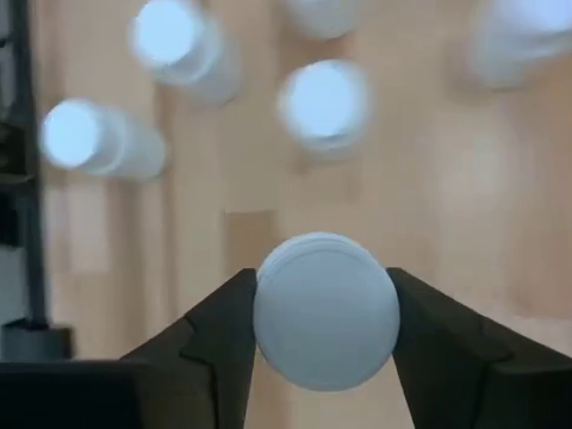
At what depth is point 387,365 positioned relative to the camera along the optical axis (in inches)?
9.38

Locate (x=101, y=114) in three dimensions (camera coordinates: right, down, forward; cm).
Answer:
(-9.8, -5.3, 20.4)

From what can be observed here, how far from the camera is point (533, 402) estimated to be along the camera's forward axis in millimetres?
50

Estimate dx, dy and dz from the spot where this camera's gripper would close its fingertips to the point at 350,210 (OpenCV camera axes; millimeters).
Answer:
(31, -22, 132)

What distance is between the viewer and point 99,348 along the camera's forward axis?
0.276 metres

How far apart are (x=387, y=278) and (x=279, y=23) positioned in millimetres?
212

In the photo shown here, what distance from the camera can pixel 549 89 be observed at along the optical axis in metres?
0.220

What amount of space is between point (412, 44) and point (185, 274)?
20.7cm

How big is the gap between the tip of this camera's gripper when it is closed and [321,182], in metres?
0.142

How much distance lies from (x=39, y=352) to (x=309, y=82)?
26.4 centimetres

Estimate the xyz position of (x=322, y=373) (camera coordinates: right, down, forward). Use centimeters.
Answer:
(0.8, 3.7, 9.0)

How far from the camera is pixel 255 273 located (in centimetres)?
10.1

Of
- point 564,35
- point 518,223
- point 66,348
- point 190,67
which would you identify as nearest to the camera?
point 564,35

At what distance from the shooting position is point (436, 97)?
0.759 ft

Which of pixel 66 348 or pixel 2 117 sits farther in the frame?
pixel 66 348

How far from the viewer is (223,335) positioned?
6.7 cm

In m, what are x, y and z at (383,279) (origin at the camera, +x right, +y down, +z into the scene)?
(0.023, 0.015, 0.091)

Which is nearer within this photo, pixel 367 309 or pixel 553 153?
pixel 367 309

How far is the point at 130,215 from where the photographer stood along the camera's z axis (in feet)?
0.888

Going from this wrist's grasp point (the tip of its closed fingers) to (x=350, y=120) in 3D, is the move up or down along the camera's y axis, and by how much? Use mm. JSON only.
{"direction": "up", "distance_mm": 61}

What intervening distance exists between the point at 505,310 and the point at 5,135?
0.337m

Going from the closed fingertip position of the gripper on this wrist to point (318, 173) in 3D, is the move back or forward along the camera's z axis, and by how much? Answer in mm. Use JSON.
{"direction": "forward", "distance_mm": 136}

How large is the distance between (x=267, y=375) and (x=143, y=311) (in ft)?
0.318

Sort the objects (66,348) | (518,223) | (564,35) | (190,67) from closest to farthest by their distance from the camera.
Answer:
(564,35) → (190,67) → (518,223) → (66,348)

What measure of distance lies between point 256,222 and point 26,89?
20.3 cm

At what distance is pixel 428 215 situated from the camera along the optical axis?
233 millimetres
